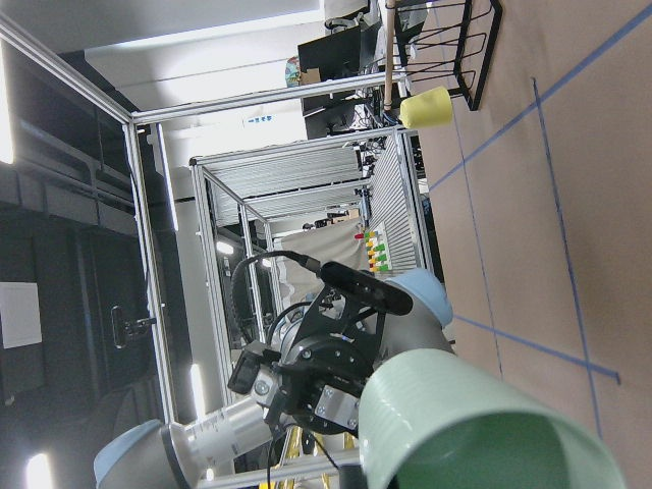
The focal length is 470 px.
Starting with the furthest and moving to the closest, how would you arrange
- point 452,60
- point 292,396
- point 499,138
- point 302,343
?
point 452,60
point 499,138
point 302,343
point 292,396

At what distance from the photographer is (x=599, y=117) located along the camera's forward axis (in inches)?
22.41

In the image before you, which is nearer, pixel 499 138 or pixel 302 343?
pixel 302 343

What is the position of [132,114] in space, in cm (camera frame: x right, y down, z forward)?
(-62.1, -41.1, 150.6)

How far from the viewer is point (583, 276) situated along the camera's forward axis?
0.671 metres

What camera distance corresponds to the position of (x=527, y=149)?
77.7 centimetres

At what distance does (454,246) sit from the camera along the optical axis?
51.68 inches

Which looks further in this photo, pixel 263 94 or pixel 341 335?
pixel 263 94

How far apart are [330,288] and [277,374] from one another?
0.100 metres

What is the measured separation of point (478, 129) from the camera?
0.984m

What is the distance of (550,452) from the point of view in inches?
8.61

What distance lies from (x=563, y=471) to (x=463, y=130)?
96.5cm

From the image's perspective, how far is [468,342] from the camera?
133.8cm

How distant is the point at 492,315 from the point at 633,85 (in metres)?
0.675

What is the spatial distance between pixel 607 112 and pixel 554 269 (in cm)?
28.1

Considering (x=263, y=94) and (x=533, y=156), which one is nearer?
(x=533, y=156)

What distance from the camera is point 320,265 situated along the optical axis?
1.393 ft

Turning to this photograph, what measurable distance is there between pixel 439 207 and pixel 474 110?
47.1 cm

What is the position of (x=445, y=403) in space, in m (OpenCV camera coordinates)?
(0.047, 0.064, 0.187)

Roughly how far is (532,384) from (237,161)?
1.838 meters

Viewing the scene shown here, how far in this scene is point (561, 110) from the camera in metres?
0.652

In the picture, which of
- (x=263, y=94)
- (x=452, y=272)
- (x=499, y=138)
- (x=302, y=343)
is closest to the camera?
(x=302, y=343)

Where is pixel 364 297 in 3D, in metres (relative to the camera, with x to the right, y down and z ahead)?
(0.033, 0.050, 0.426)
